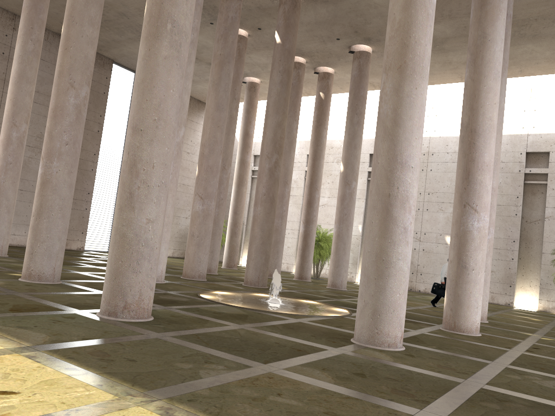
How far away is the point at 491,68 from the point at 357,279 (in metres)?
17.5

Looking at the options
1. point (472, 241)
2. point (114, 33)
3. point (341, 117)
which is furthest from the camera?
point (341, 117)

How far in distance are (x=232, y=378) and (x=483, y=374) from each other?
12.4ft

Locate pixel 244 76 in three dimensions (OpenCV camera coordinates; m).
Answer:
(-1.83, -7.22, 26.41)

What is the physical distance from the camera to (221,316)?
29.5 feet

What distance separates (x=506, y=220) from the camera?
22972 mm

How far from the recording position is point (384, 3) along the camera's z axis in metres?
17.2

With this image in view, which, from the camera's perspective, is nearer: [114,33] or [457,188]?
[457,188]

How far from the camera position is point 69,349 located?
531 centimetres

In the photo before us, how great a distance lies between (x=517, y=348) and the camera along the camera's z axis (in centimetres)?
946

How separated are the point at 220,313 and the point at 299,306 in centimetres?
333

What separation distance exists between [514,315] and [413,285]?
7.57 metres

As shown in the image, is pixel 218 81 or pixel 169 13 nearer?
pixel 169 13

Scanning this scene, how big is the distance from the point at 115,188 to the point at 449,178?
18.2 meters

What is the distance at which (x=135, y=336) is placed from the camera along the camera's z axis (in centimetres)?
635

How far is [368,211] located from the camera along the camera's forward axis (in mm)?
8145

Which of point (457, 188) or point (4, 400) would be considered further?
point (457, 188)

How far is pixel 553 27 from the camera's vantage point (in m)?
17.4

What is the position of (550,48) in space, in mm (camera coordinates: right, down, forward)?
(10777, -6303, 18981)

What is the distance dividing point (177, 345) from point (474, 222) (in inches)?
295

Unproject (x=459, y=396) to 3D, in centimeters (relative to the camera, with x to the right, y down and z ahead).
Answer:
(202, 209, 533)

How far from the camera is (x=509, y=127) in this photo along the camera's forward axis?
2347cm

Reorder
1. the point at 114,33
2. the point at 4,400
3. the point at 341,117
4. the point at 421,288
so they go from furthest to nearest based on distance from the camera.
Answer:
the point at 341,117 → the point at 421,288 → the point at 114,33 → the point at 4,400
